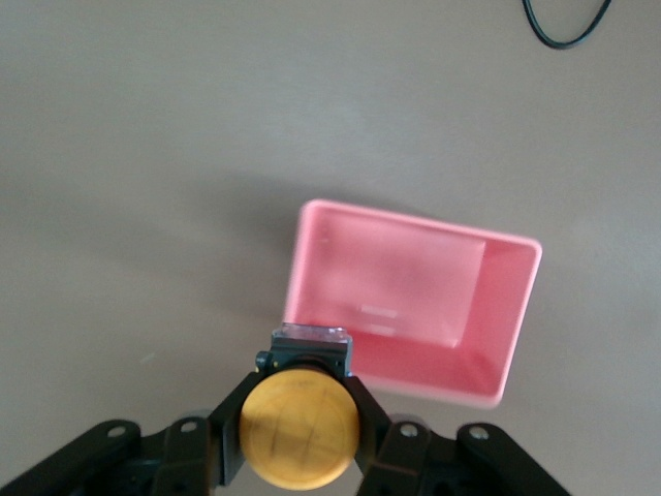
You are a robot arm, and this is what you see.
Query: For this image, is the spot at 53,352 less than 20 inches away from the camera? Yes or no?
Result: yes
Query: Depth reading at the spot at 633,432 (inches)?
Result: 12.8 inches
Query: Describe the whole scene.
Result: A pink rectangular bin sits on a plain greyish surface. Black gripper parts with a round yellow piece between them come in from the bottom edge. Part of a dark cable curves into view at the top right.
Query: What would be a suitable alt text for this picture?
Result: A black gripper with a round yellow piece in front of a pink bin on a grey surface.
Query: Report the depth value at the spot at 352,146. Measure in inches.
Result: 11.5 inches
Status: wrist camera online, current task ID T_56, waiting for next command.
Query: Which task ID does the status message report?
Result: T_56
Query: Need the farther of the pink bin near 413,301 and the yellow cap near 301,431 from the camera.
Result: the pink bin
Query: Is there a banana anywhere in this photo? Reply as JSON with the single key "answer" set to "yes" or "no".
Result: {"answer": "no"}
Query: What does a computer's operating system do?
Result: It manages the hardware and lets other programs run on the computer.
